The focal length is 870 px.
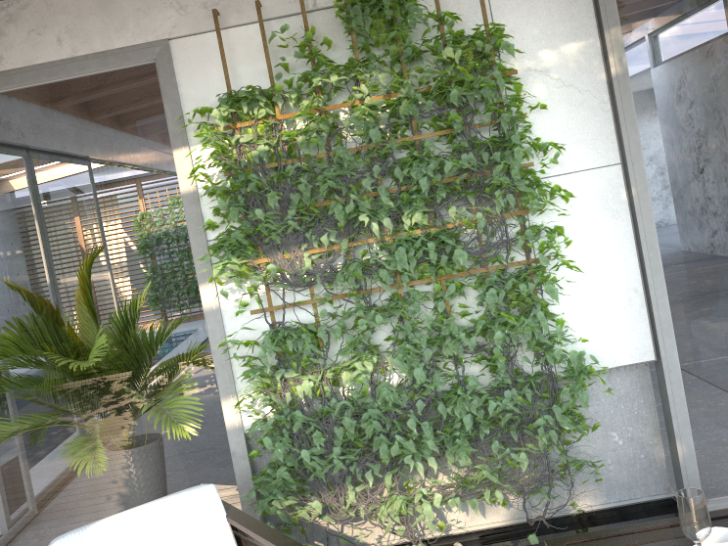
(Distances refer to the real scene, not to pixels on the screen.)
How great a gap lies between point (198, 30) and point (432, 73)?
1121 millimetres

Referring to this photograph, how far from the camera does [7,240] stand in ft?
13.5

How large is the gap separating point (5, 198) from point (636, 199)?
2990 millimetres

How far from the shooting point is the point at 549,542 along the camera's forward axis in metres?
3.18

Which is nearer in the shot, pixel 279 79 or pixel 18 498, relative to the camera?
pixel 279 79

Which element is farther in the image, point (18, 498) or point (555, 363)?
point (18, 498)

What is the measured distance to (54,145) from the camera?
13.3ft

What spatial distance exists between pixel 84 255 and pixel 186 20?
4.01ft

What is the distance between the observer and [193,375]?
4.17 metres

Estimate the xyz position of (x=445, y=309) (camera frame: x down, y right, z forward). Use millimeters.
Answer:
(168, 376, 4049)

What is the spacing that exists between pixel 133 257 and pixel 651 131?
252 centimetres

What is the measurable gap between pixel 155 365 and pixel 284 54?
5.28ft

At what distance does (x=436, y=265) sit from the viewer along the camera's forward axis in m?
3.98

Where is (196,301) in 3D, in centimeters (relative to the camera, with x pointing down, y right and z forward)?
(14, -81, 414)

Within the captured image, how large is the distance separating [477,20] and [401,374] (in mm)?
1701

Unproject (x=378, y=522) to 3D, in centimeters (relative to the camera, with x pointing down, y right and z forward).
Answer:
(114, 6, 405)

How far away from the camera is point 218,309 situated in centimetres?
410

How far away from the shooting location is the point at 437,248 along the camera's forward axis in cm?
398

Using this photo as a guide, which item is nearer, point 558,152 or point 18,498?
point 558,152

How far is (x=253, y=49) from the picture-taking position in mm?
4028

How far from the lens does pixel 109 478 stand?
4.20 metres
